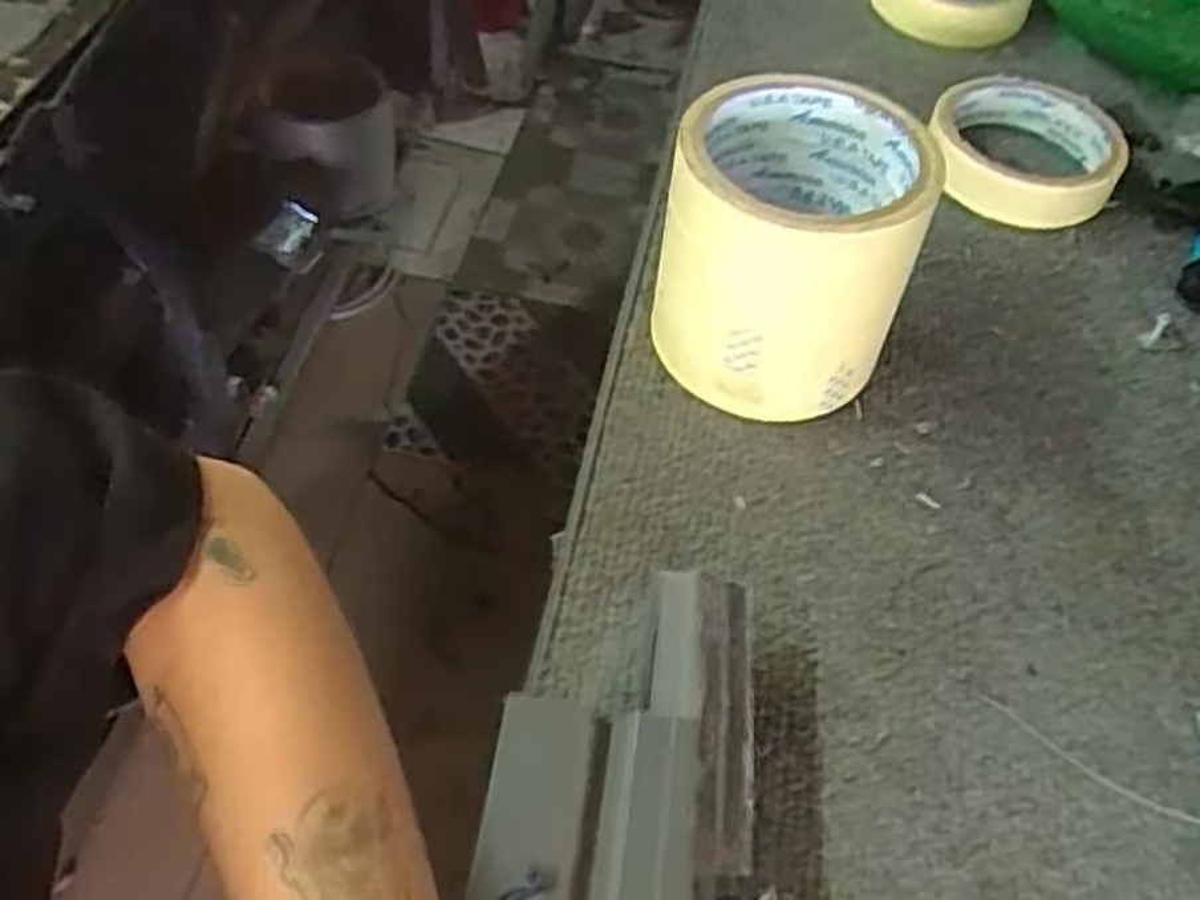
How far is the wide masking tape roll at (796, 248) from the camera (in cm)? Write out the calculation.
Endpoints: (796, 74), (796, 422)
Actual span ≈ 13.2 cm
Span in pixels = 422 - 74 = 348 px
Focal length ≈ 1050 px
Distance = focal length · actual span / span in pixels = 1050 · 13.2 / 348 = 39.8 cm
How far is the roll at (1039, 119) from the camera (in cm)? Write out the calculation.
Endpoints: (939, 148), (1129, 148)
Actual span ≈ 9.3 cm
Span in pixels = 1129 - 939 = 190 px
Distance = focal length · actual span / span in pixels = 1050 · 9.3 / 190 = 51.4 cm
